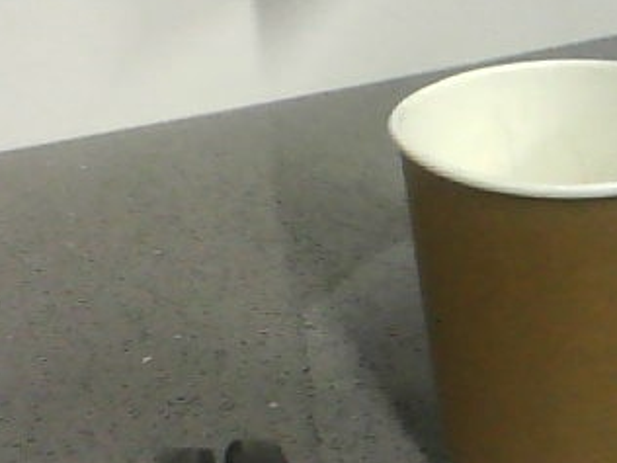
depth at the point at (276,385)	0.388 m
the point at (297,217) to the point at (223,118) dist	0.163 m
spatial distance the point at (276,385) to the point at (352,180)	0.194 m
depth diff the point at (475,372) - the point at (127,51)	-0.349 m
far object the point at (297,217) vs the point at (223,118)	the point at (223,118)
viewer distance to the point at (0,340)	0.430 m
